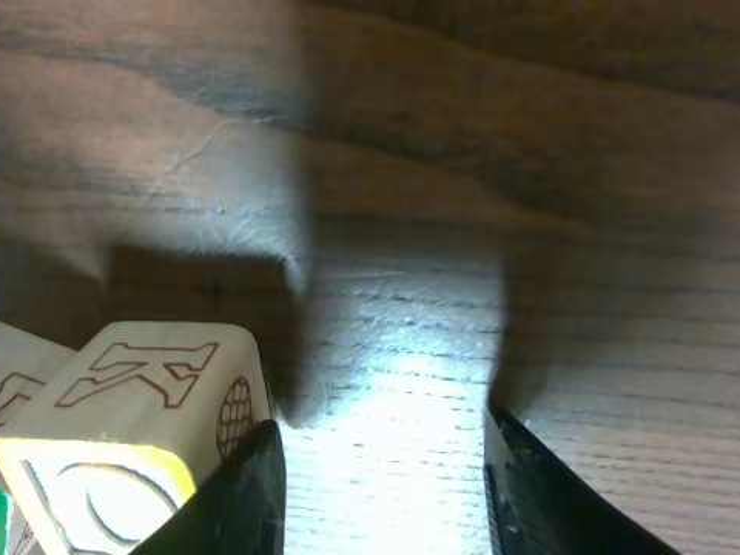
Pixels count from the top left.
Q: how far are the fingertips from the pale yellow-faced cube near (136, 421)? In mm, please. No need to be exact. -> 43 mm
